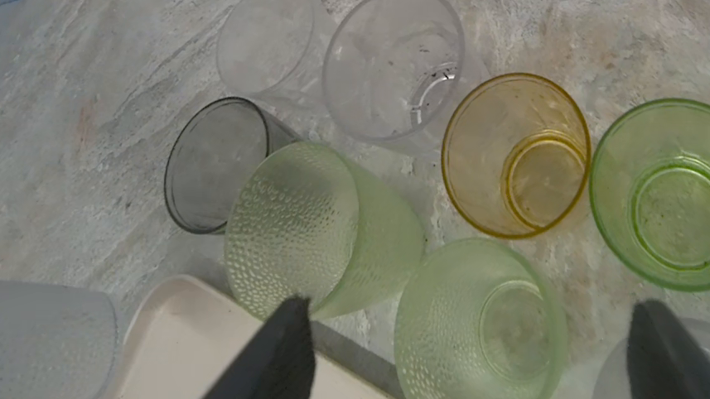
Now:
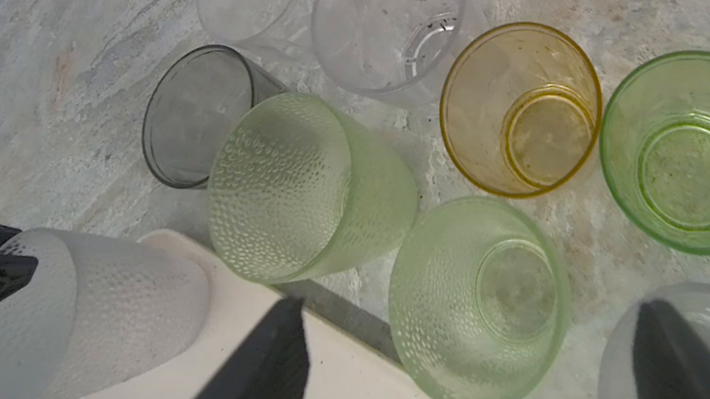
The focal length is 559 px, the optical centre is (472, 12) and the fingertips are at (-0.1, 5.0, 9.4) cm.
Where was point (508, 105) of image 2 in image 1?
[508, 150]
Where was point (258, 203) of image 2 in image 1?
[271, 247]
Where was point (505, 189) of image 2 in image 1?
[504, 231]
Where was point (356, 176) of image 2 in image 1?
[364, 220]
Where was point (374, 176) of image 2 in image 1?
[380, 220]
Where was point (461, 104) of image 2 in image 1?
[462, 150]
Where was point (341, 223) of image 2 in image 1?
[350, 266]
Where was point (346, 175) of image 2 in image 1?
[355, 220]
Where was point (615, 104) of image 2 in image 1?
[603, 149]
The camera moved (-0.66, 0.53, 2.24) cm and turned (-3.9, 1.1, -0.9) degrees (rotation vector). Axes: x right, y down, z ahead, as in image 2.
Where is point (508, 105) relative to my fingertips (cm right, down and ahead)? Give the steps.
Same point in image 1: (508, 150)
Lens distortion: small
Corrected for the turn = (508, 150) rotated by (3.9, -1.1, 0.9) degrees = (495, 111)
Shift in x = 495 - 508 = -13 px
Pixels from centre = 495 - 472 = 23 px
Depth = (focal length * move right - pixels from centre * move ahead) / shift = (559 * (-0.66) - 23 * 2.24) / (-13) = (-368.94 - 51.52) / (-13) = -420.46 / (-13) = 32.3 cm
Right of the camera ~ 2.1 cm
Down from the camera ~ 5.1 cm
From the fingertips = (right, down, depth) - fingertips = (2.1, 5.1, 32.3) - (-0.1, 5.0, 9.4) = (2.2, 0.1, 22.9) cm
Between the fingers? no
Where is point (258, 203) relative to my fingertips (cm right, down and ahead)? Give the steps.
Same point in image 1: (271, 247)
Lens distortion: small
Corrected for the turn = (271, 247) rotated by (3.9, -1.1, 0.9) degrees = (261, 202)
Shift in x = 261 - 258 = 3 px, too small to triangulate
Estimated depth ~ 24.8 cm
Right of the camera ~ -9.5 cm
Down from the camera ~ 7.9 cm
From the fingertips = (right, down, depth) - fingertips = (-9.5, 7.9, 24.8) - (-0.1, 5.0, 9.4) = (-9.4, 2.9, 15.4) cm
Between the fingers? no
